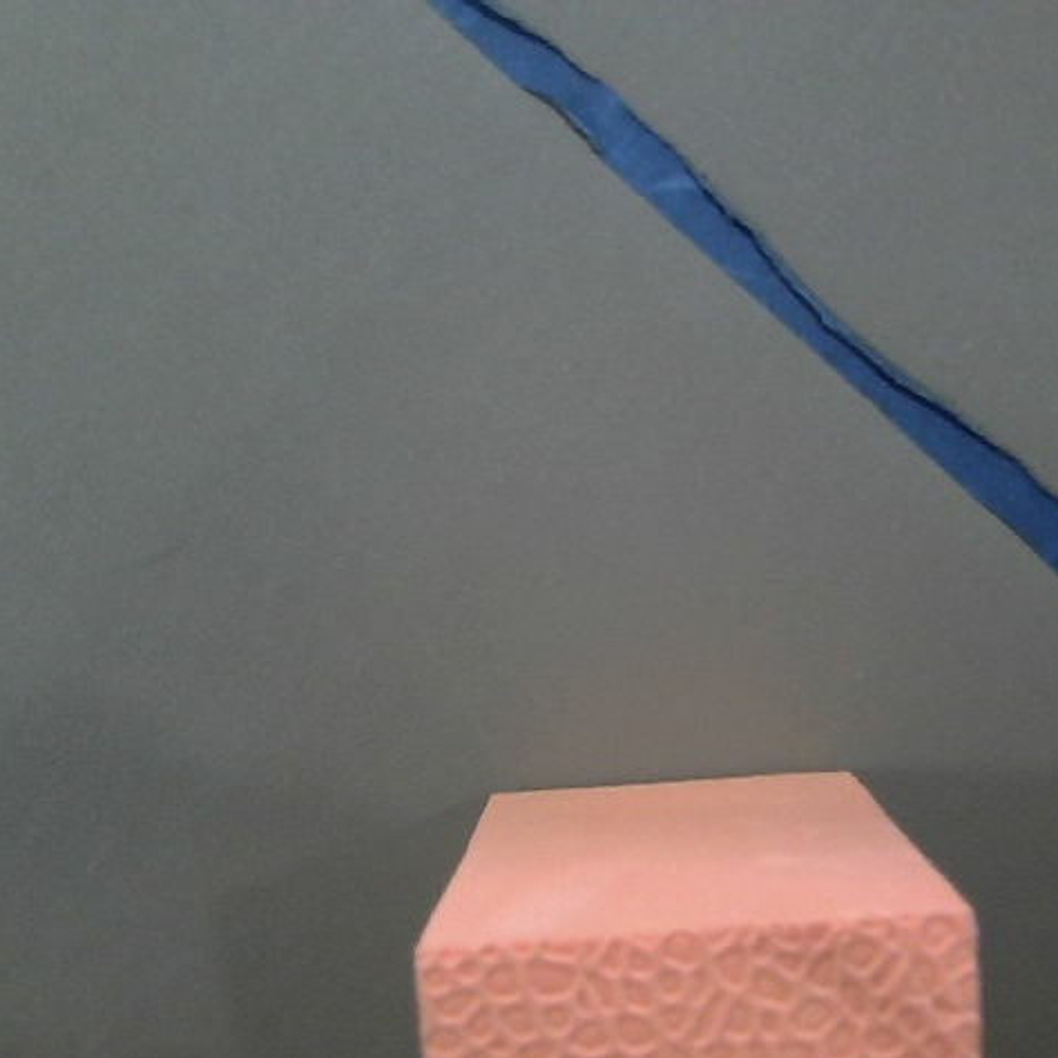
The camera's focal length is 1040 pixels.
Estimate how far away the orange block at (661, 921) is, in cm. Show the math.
True span ≈ 6.1 cm
Edge pixels: (429, 921), (974, 921)
Span in the image = 974 - 429 = 545 px
Depth = focal length * true span / span in the image = 1040 * 6.1 / 545 = 11.6 cm
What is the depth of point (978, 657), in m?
0.17
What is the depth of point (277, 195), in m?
0.17
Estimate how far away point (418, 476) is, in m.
0.17
